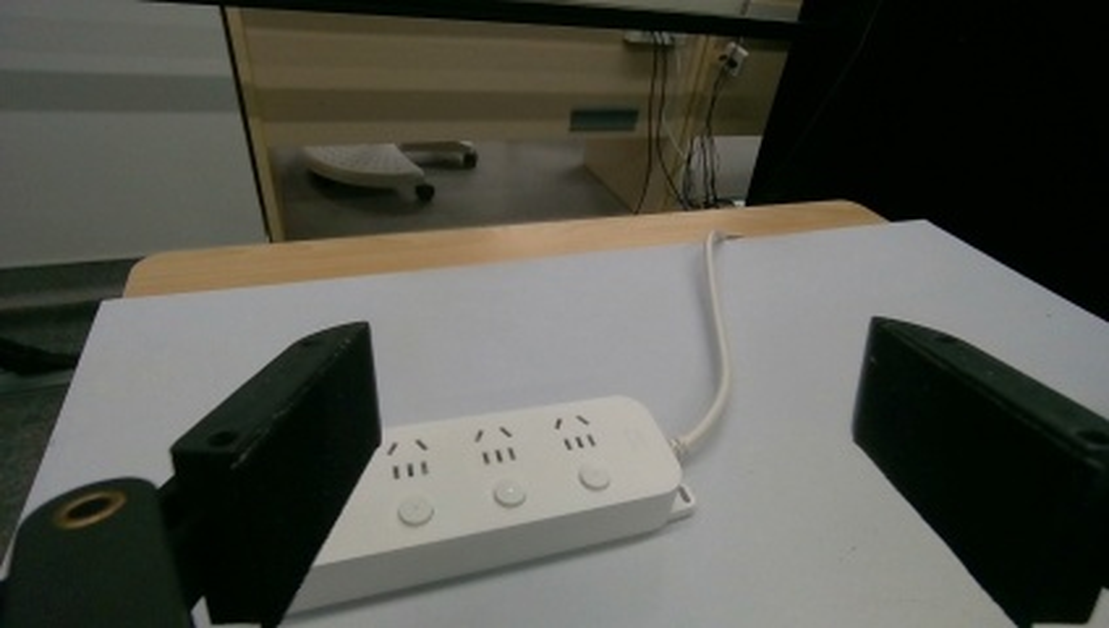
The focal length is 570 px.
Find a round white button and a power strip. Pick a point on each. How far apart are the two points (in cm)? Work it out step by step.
Round white button: pixel (417, 508), depth ≈ 24.5 cm
Power strip: pixel (498, 490), depth ≈ 25.7 cm
Offset in the image plane ≈ 3.4 cm
Depth offset = 25.7 - 24.5 = 1.2 cm
Straight-line distance = √(offset in the image plane² + depth offset²) = √(3.4² + 1.2²) = 3.6 cm
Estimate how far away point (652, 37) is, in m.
1.427
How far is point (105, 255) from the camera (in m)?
1.248
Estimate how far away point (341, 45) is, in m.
1.191
